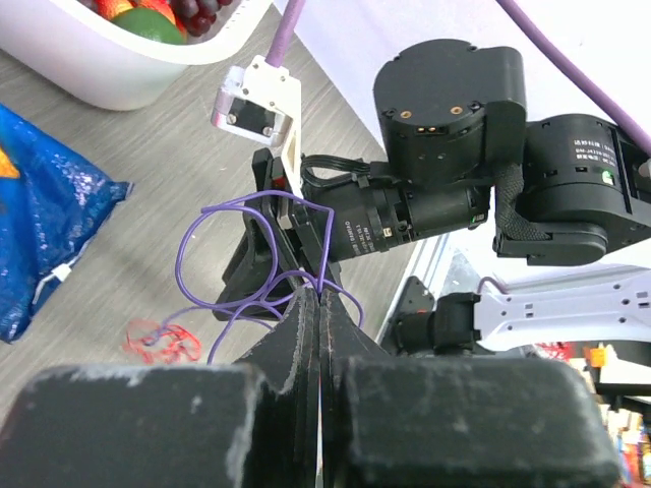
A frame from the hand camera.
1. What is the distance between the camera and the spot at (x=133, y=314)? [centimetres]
37.6
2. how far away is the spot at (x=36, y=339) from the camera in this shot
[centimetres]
32.3
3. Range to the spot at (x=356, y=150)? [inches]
25.5
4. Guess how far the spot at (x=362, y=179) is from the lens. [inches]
9.6
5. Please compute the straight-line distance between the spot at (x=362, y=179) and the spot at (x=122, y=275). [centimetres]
26.2
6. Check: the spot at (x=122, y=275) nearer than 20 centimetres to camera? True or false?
false
